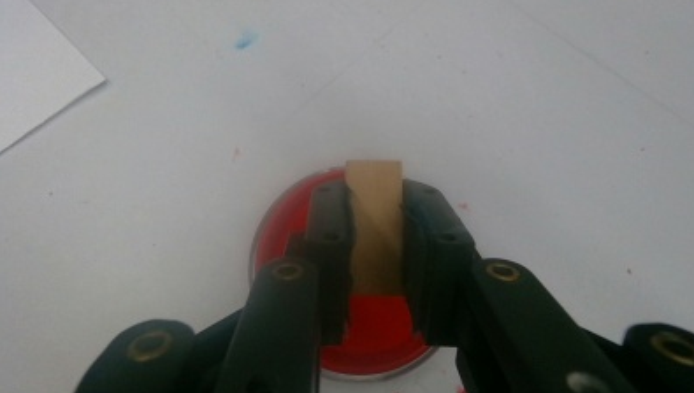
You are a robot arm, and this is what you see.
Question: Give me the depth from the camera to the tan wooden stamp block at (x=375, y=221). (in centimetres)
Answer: Approximately 10.0 cm.

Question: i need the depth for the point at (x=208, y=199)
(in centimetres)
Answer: Close to 15.8 cm.

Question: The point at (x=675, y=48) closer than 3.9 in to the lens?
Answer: nope

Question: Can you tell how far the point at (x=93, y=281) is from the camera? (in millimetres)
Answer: It's about 144 mm away.

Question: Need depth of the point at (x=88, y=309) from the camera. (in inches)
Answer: The depth is 5.5 in.

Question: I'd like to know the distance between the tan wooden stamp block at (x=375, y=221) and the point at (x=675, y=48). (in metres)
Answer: 0.213 m

